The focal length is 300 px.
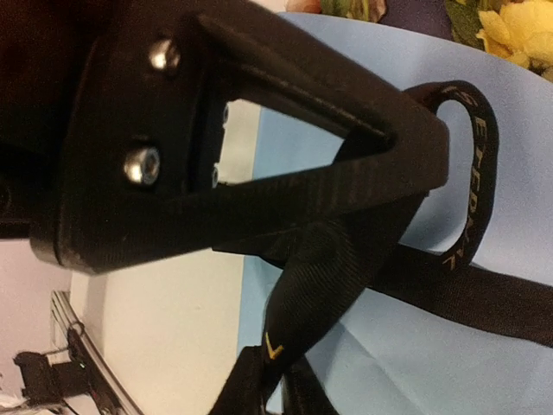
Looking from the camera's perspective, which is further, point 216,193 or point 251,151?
point 251,151

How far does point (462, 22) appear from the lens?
12.1 cm

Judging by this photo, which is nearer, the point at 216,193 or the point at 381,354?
the point at 216,193

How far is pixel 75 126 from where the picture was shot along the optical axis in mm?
41

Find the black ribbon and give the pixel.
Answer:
(333, 268)

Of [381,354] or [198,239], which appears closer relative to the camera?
[198,239]

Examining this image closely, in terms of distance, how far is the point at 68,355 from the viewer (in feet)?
1.411

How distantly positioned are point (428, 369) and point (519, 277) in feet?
0.185

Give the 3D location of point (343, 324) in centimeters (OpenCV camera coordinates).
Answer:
(3.8, 6.0, 14.2)

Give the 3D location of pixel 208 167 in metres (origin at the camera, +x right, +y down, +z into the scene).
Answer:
(-0.016, -0.011, 0.077)

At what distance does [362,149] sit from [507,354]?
11.0cm

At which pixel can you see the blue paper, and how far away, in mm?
(518,104), 90 mm

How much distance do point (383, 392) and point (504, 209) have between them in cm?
10.0

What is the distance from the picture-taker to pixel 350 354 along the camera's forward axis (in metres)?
0.135

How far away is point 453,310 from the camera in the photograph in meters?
0.105

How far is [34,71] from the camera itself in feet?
0.118

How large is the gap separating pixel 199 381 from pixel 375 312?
214 millimetres

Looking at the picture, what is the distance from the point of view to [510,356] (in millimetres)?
84

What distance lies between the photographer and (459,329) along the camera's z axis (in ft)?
0.339
